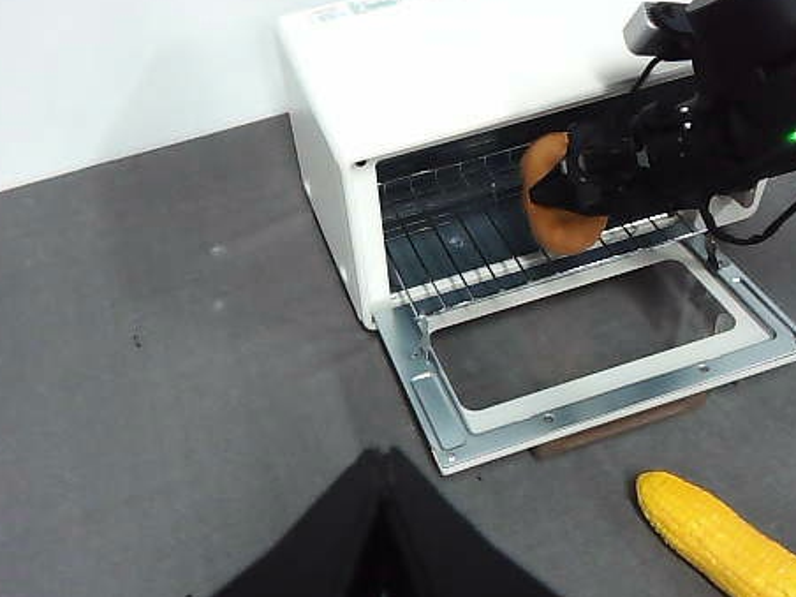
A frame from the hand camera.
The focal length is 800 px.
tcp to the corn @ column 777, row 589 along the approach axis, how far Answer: Around 281 millimeters.
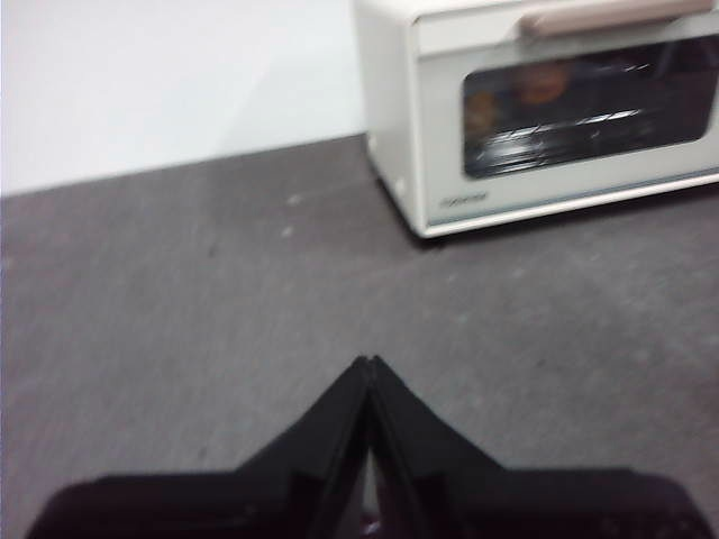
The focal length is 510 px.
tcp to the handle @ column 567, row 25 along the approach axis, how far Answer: Around 267 millimeters.
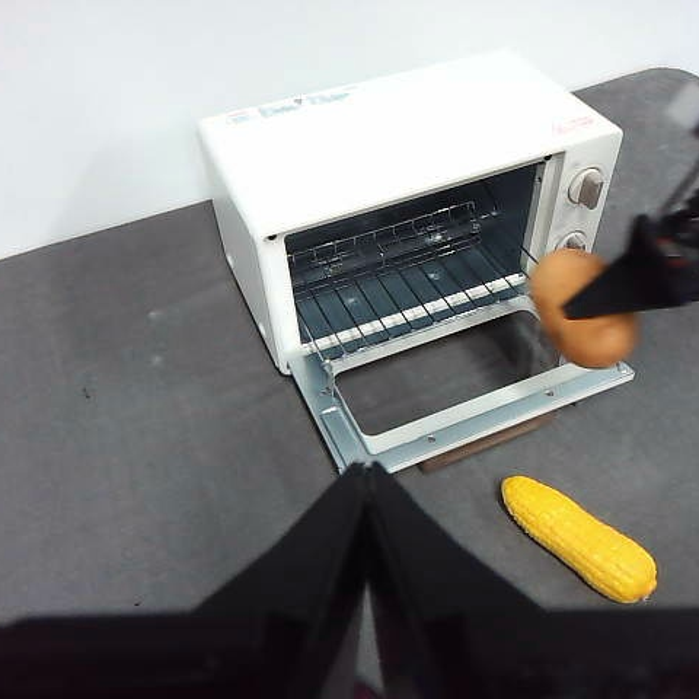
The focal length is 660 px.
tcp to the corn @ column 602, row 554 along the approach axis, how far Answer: Around 314 millimeters.
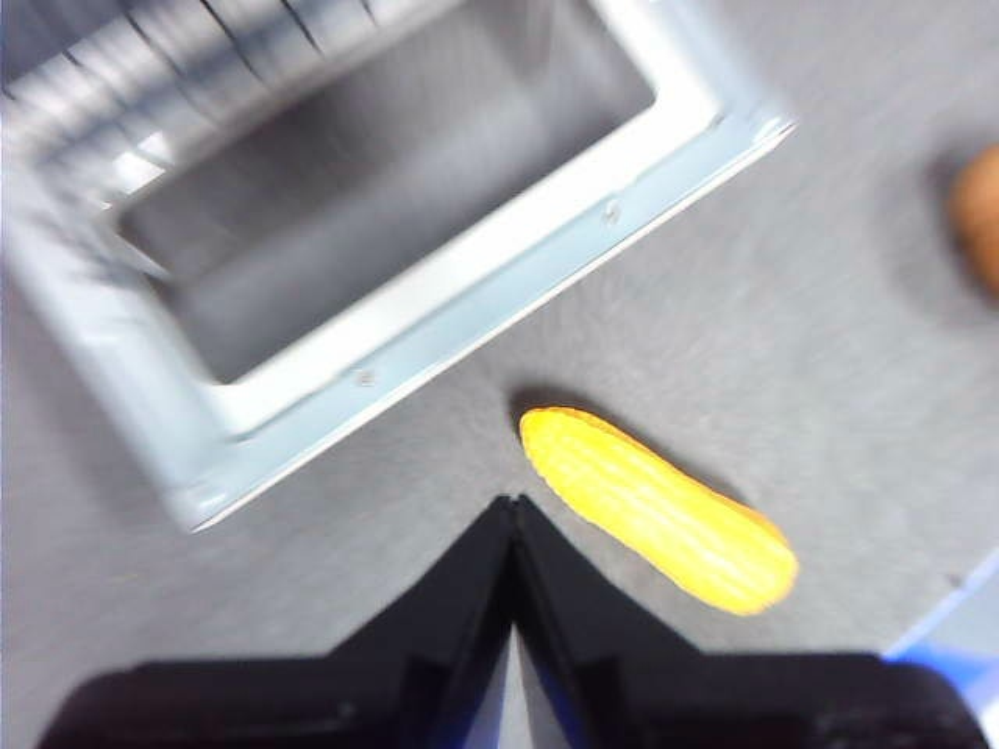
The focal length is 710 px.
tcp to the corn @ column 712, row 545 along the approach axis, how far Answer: Around 151 millimeters.
